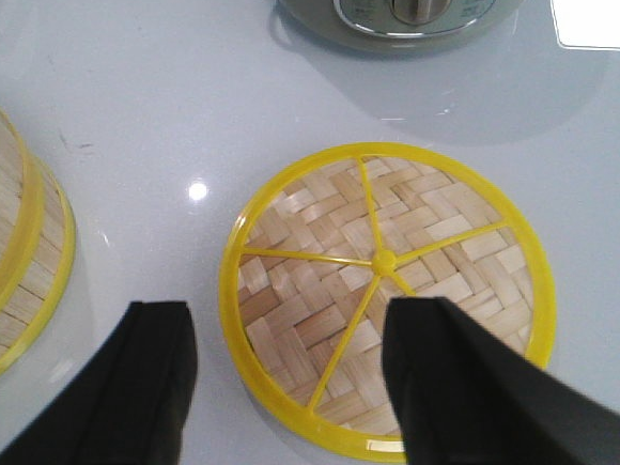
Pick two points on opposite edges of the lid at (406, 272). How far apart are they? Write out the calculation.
Actual size ≈ 22.2 cm
Edges: (245, 382), (510, 203)
Size in the image = √((510 - 245)² + (382 - 203)²) = 320 px
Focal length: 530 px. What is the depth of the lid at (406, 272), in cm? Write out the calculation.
Distance from the camera = focal length · actual size / size in the image = 530 · 22.2 / 320 = 36.8 cm
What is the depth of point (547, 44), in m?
0.47
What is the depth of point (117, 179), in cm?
42.9
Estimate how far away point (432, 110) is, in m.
0.45
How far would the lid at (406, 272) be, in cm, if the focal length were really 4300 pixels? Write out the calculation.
Distance from the camera = focal length · actual size / size in the image = 4300 · 22.2 / 320 = 298.3 cm
